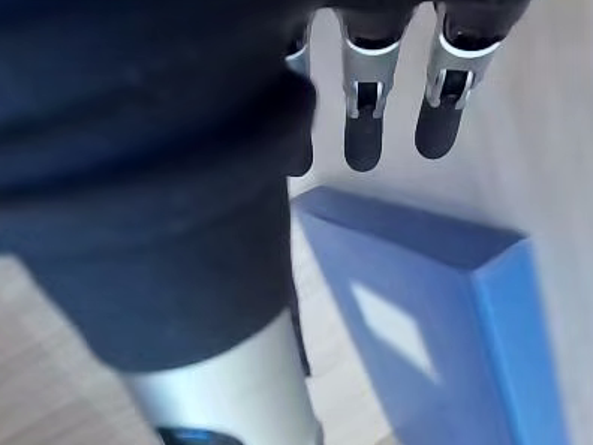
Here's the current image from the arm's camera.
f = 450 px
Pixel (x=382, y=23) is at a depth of 4.4 inches.
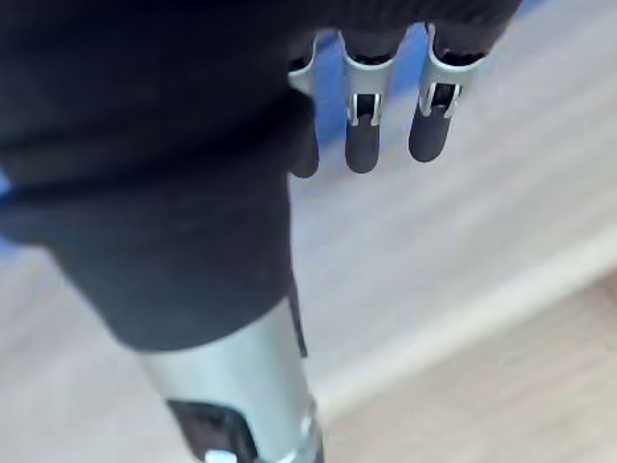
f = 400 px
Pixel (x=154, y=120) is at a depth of 1.7 inches.
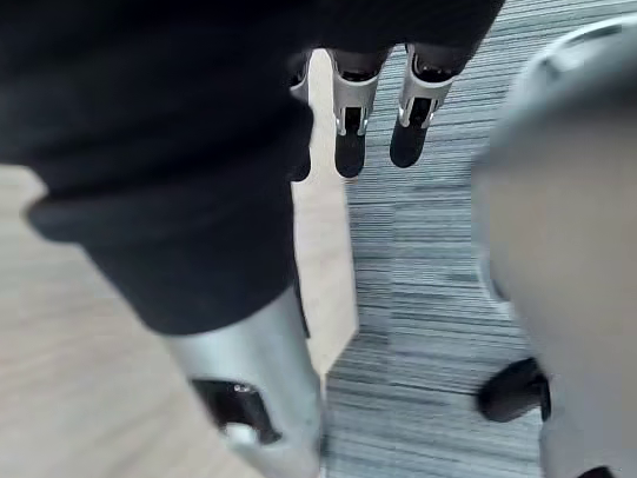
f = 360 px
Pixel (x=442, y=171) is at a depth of 22.8 inches.
